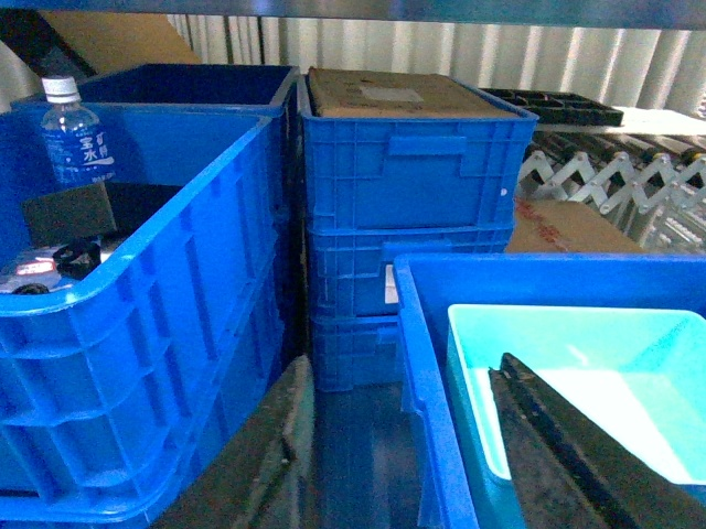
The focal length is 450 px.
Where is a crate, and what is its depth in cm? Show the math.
Location: (378, 173)
Endpoints: (306, 154), (520, 166)
Apparent size = sqrt((520 - 306)^2 + (166 - 154)^2) = 214 px
True size ≈ 30.7 cm
Distance from the camera = focal length * true size / apparent size = 450 * 30.7 / 214 = 64.6 cm
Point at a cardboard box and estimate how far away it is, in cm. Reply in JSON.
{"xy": [344, 94], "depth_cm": 72.8}
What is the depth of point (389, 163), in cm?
60.9
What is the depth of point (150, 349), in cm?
27.2
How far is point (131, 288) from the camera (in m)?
0.246
